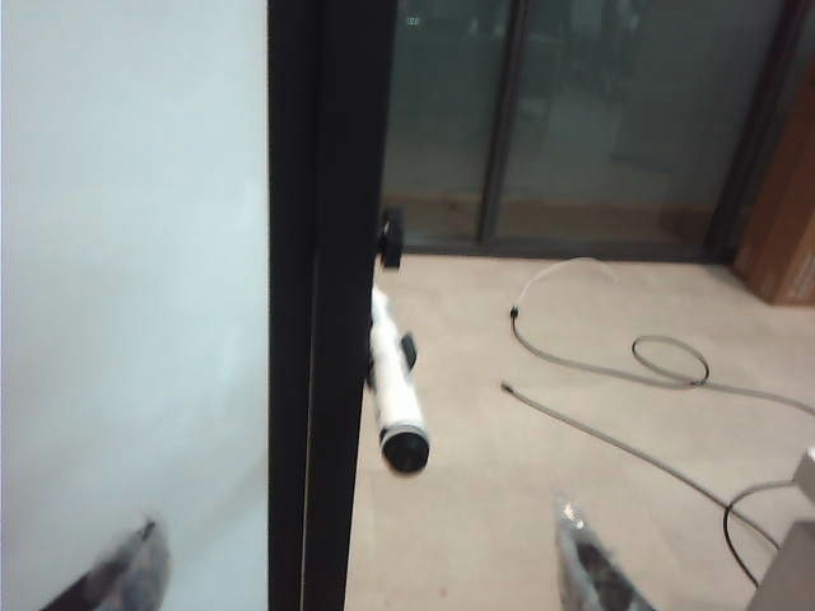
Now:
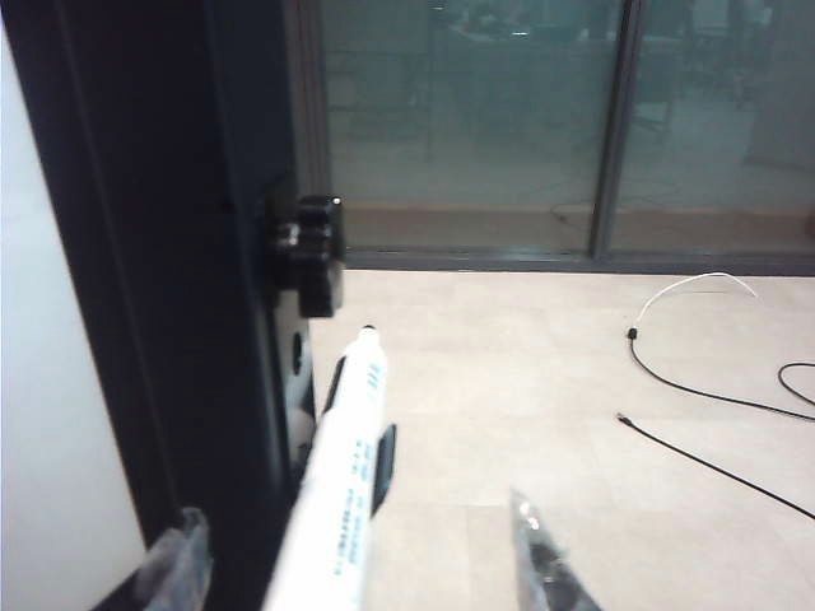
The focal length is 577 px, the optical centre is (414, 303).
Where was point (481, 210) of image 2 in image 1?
hidden
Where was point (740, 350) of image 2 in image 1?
[602, 326]
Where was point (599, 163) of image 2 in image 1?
[487, 155]
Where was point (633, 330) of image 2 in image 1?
[515, 309]
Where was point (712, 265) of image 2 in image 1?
[581, 251]
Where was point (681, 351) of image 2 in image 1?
[555, 328]
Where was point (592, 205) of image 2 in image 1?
[481, 194]
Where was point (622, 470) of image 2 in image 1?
[504, 431]
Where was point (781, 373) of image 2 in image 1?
[634, 346]
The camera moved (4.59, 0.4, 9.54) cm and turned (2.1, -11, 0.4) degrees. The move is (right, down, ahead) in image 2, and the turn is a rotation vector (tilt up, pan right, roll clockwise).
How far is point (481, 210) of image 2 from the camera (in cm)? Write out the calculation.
Same point in image 1: hidden, so can't triangulate
Depth by eye: about 210.9 cm
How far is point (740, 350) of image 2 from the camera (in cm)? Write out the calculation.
Same point in image 1: (602, 326)
Lens distortion: small
Without the rotation = (602, 326) rotated by (-2.1, 11, -0.4) degrees = (735, 348)
Shift in x = 735 - 740 = -5 px, too small to triangulate
Depth by eye: about 177.1 cm
